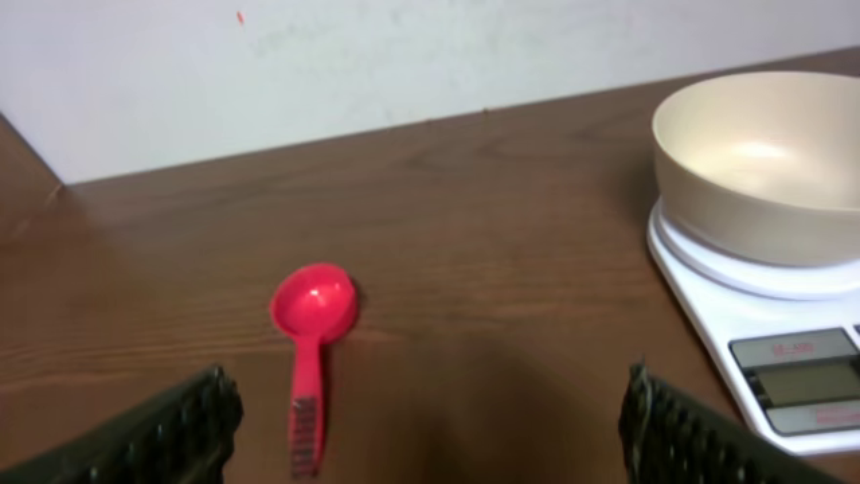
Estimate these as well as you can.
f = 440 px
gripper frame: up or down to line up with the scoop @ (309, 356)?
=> down
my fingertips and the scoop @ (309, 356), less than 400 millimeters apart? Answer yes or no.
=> yes
